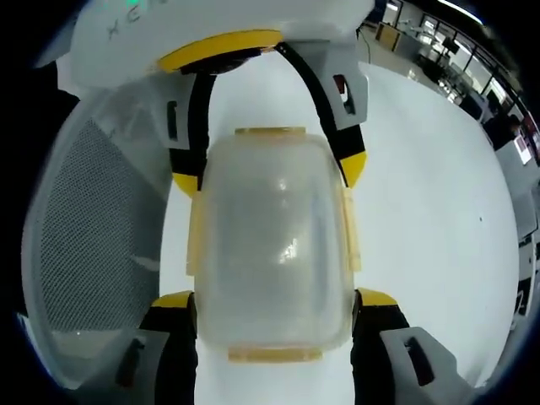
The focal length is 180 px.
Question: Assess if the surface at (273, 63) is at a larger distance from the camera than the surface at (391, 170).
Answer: yes

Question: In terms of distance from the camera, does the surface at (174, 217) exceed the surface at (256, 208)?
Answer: yes

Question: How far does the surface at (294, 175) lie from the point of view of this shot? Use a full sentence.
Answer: Seen from the camera, the surface at (294, 175) lies at a depth of 14.9 cm.

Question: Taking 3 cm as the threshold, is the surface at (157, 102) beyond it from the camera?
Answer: yes

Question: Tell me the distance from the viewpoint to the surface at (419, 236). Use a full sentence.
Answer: From the lens, the surface at (419, 236) is about 18.1 cm away.

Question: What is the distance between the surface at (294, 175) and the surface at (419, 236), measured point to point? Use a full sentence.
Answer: The surface at (419, 236) lies at a distance from the surface at (294, 175) of about 19.7 cm.

